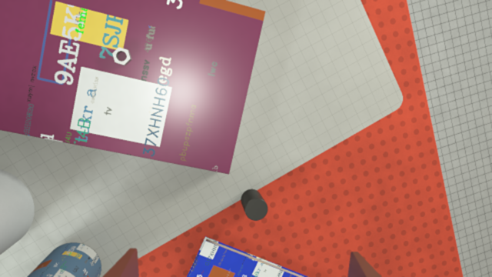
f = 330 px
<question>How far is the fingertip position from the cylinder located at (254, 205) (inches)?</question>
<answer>6.7 in</answer>
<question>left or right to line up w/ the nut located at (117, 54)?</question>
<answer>Left</answer>
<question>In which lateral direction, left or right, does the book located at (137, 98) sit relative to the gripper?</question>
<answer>Left</answer>
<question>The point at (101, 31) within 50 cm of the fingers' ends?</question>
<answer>Yes</answer>
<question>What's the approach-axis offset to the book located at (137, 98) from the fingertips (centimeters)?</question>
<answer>16.4 cm</answer>
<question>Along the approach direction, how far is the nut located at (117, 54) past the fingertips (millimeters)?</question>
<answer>163 mm</answer>
